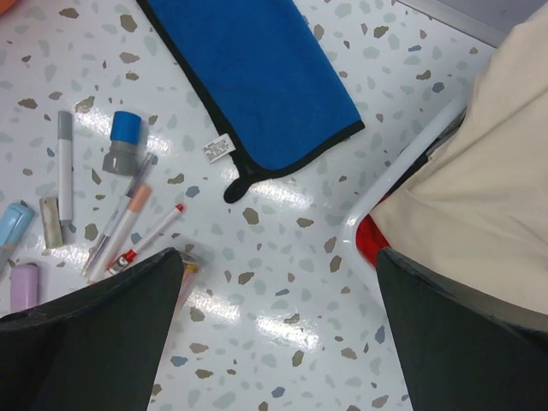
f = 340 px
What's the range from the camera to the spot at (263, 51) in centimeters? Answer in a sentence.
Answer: Looking through the camera, the spot at (263, 51) is about 37.6 cm away.
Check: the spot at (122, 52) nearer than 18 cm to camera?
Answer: No
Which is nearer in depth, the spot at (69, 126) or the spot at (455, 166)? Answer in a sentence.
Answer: Looking at the spot at (69, 126) and the spot at (455, 166), the camera sits closer to the spot at (455, 166).
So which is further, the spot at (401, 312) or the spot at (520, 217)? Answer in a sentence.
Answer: For the spot at (401, 312) versus the spot at (520, 217), the deeper object is the spot at (520, 217).
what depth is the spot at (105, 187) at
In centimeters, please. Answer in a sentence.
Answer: Seen from the camera, the spot at (105, 187) lies at a depth of 37.0 cm.
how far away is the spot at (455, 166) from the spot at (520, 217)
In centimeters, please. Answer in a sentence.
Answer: The 3D distance between the spot at (520, 217) and the spot at (455, 166) comes to 6.1 cm.
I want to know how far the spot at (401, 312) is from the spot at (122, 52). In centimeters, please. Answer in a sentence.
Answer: A straight line from the spot at (401, 312) to the spot at (122, 52) would be 39.1 cm long.
